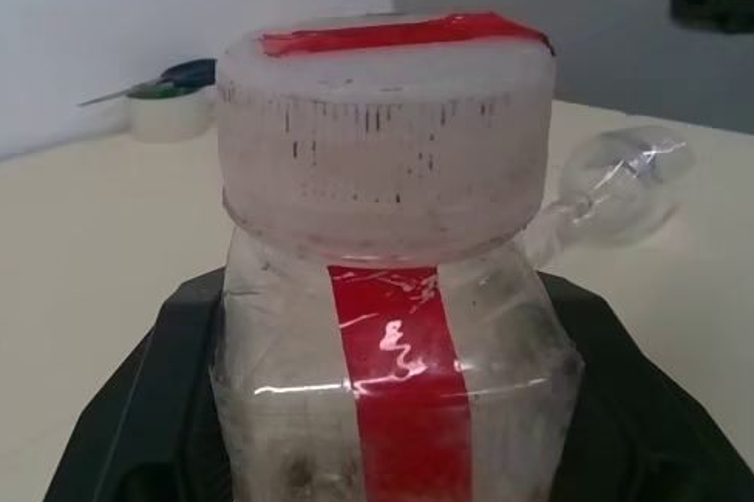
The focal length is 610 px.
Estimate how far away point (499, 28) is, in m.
0.065
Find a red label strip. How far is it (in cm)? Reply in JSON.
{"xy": [407, 382], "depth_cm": 6.1}
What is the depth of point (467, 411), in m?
0.060
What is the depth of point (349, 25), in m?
0.069
